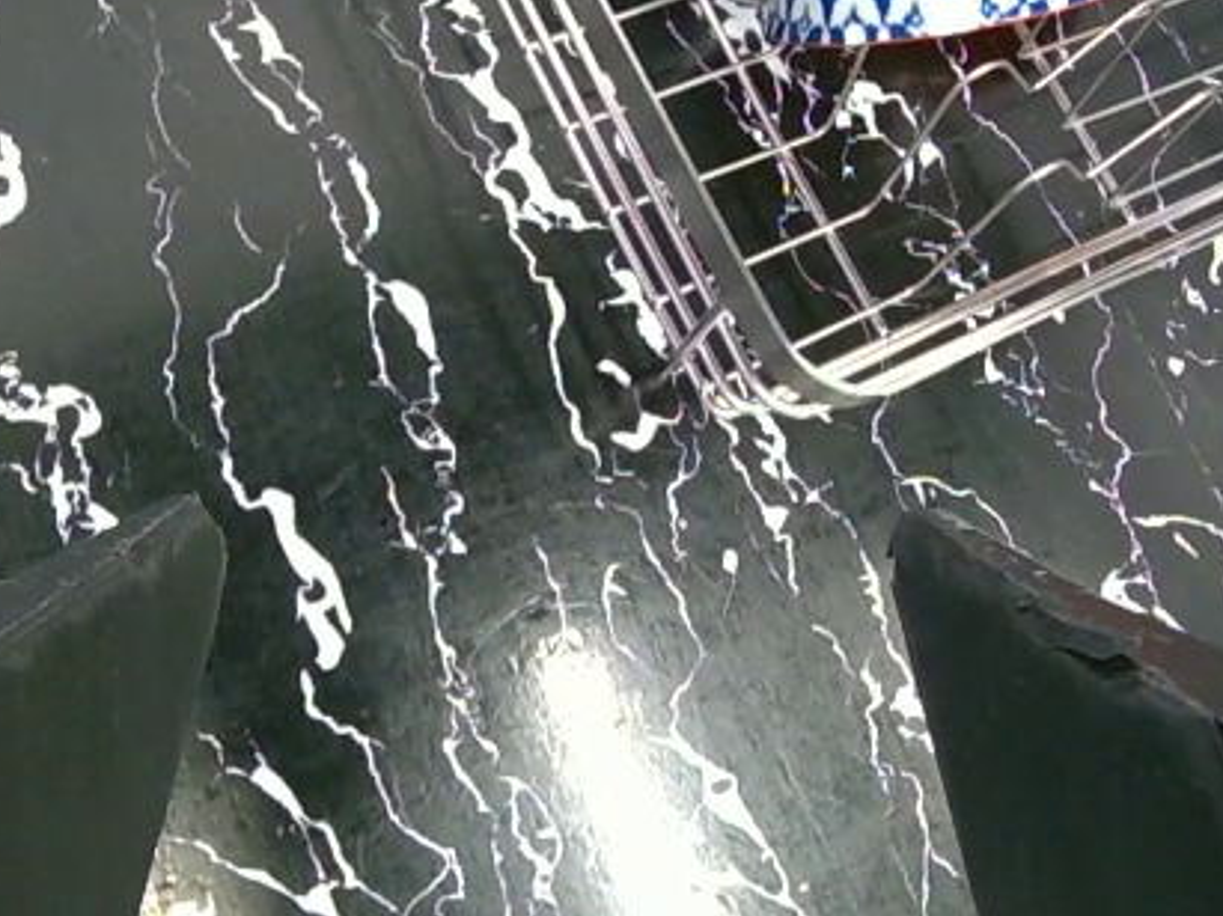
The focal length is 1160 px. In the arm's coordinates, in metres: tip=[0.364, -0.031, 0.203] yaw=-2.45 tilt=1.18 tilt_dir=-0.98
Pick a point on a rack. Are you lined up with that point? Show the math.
Rack: pixel (840, 224)
Going straight down, the gripper lands at: (412, 648)
Error right in the picture ≈ 0.138 m
Error up in the picture ≈ 0.144 m
Picture right, in the arm's axes = (cos(yaw), sin(yaw)) = (cos(-2.45), sin(-2.45)) = (-0.770, -0.638)
Picture up, in the arm's axes = (-sin(yaw), cos(yaw)) = (0.638, -0.770)
Move = error right * picture right + error up * picture up = 0.138 * (-0.770, -0.638) + 0.144 * (0.638, -0.770) = (-0.014, -0.199) m
Goal = tip + move = (0.364, -0.031) + (-0.014, -0.199) = (0.350, -0.230) m
Distance to move = sqrt((-0.014)^2 + (-0.199)^2) = 0.199 m
Lined up (within 0.02 m)? 0.199 >= 0.02, so no
